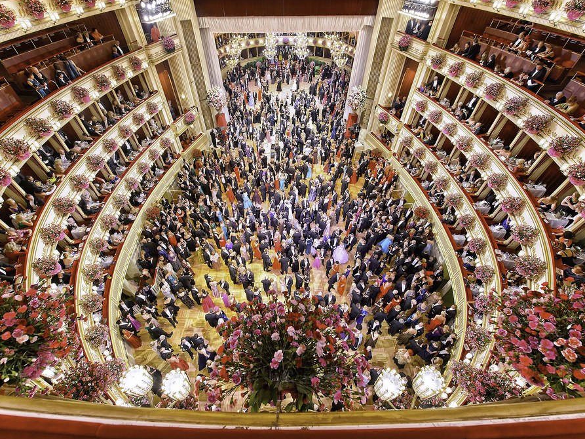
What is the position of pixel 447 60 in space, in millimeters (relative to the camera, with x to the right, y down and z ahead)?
(6174, -6336, 11572)

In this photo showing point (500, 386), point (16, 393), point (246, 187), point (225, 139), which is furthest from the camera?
point (225, 139)

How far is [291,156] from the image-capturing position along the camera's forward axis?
54.9 feet

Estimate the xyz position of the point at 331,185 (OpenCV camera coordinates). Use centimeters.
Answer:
(204, -177, 1499)

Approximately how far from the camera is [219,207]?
515 inches

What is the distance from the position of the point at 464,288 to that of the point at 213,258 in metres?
8.59

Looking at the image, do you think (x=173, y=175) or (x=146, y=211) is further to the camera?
(x=173, y=175)

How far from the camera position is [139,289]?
10.1 metres

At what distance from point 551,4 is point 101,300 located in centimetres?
1391

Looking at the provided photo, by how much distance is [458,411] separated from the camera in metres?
1.68

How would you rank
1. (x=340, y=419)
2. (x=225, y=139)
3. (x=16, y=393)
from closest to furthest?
(x=340, y=419) < (x=16, y=393) < (x=225, y=139)

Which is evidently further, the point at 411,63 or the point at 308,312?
the point at 411,63

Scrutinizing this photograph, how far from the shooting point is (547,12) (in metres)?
7.58

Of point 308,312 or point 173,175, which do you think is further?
point 173,175

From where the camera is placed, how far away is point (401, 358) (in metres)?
8.23

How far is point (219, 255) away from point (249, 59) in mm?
28241

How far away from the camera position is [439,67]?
1185 centimetres

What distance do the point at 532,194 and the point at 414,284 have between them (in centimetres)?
423

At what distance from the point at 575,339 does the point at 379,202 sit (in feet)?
35.9

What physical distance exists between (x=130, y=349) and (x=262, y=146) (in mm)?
13655

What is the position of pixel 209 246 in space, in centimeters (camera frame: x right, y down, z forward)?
(-334, 109, 1125)

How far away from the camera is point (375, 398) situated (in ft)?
24.5

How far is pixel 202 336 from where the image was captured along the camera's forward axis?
9.39 m
